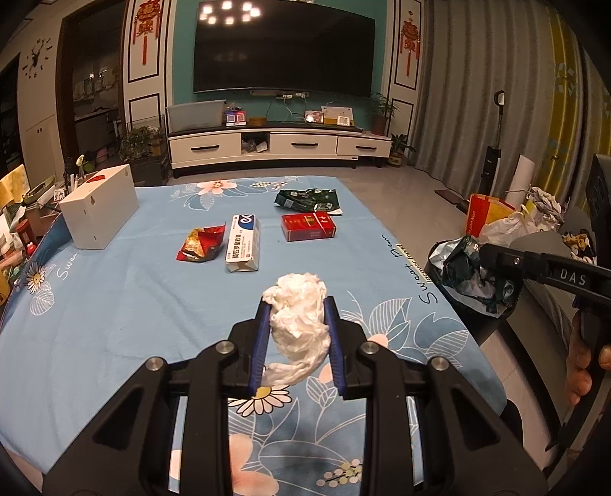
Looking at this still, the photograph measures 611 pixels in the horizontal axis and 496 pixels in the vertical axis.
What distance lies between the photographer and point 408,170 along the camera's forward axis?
2319mm

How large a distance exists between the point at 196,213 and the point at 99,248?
0.232 m

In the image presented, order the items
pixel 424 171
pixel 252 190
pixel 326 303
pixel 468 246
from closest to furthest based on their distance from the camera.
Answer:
1. pixel 326 303
2. pixel 468 246
3. pixel 252 190
4. pixel 424 171

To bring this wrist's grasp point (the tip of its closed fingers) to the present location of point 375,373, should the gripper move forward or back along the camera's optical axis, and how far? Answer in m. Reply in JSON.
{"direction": "back", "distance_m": 0.066}

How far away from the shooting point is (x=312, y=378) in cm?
21.9

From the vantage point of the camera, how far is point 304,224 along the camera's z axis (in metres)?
0.419

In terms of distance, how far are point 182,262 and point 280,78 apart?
2.004 m

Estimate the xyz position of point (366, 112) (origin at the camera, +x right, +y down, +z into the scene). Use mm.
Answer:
(732, -1379, 2081)

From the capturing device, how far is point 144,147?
5.189 feet

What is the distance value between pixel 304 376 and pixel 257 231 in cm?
33.5

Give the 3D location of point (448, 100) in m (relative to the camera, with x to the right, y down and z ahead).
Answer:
(1.602, -1.527, 1.727)

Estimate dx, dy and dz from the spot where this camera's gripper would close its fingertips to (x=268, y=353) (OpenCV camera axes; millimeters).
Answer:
(-30, 86, 110)

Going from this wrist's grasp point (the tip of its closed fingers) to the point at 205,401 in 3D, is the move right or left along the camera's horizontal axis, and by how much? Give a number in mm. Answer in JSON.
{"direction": "left", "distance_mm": 25}

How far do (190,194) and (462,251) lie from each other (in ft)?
1.909

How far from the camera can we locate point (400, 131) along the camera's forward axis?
2.278 metres

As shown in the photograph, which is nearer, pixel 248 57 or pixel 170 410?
pixel 170 410

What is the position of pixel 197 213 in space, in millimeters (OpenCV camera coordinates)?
(-215, -70, 478)

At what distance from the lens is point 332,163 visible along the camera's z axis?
209.0cm

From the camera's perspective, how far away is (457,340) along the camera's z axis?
249 millimetres

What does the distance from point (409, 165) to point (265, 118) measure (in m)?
1.788

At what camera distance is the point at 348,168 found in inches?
83.45

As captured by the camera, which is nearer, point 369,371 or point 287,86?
point 369,371

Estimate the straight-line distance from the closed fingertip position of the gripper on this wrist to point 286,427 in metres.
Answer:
0.145

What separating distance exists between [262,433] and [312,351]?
150 millimetres

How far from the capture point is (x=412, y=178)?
2.114 meters

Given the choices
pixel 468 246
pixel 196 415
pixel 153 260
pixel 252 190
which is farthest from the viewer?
pixel 252 190

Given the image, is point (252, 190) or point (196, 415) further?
point (252, 190)
